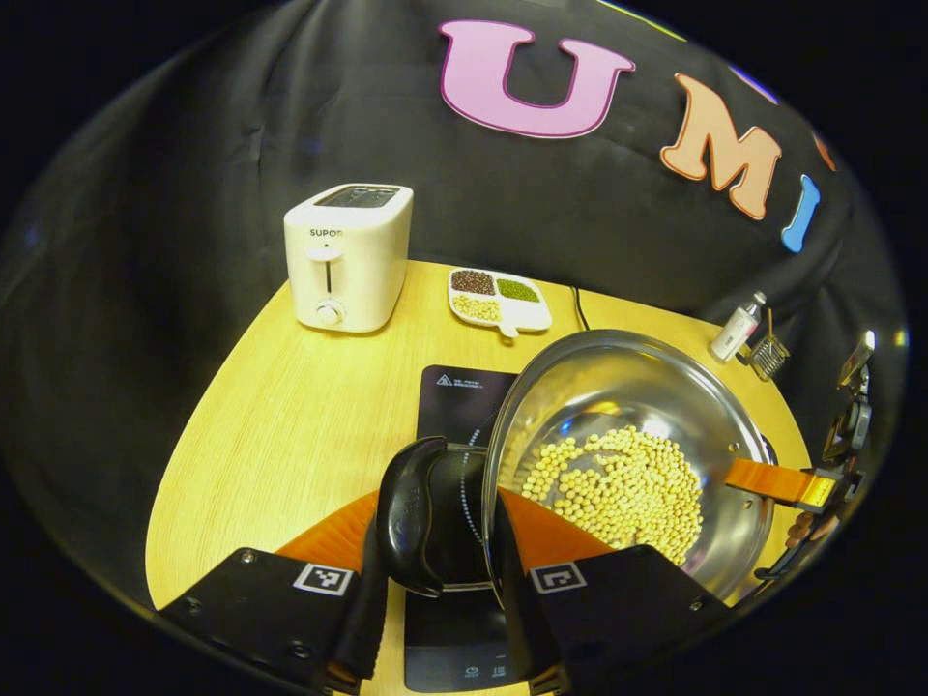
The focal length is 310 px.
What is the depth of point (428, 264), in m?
0.49
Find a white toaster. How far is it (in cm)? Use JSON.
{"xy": [345, 228], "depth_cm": 25.2}
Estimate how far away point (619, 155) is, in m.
0.34
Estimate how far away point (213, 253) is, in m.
0.44
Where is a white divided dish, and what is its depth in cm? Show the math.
Pixel: (525, 315)
Edges: (447, 292), (550, 315)
Size in the image = sqrt((550 - 447)^2 + (315 - 292)^2) = 106 px
Real size ≈ 15.1 cm
Distance = focal length * real size / size in the image = 310 * 15.1 / 106 = 44.2 cm
